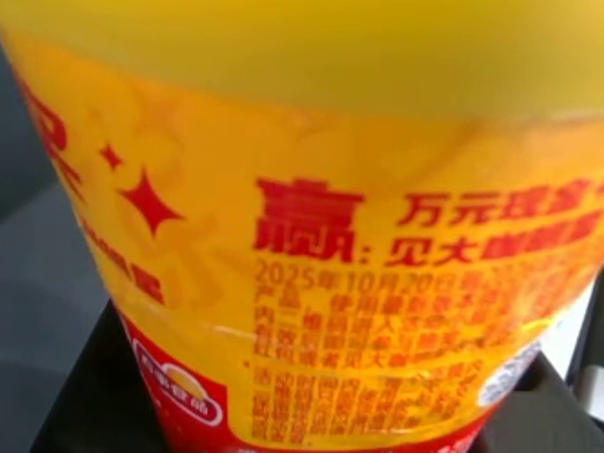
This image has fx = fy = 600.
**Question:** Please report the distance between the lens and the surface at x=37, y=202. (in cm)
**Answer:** 30.3

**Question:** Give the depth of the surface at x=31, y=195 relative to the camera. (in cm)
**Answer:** 30.5

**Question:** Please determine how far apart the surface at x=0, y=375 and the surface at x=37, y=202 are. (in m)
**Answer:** 0.102

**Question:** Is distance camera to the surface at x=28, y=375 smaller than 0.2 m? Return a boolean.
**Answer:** false

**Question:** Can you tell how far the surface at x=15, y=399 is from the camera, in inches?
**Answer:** 9.1

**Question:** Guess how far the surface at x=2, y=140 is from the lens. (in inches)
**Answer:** 12.7

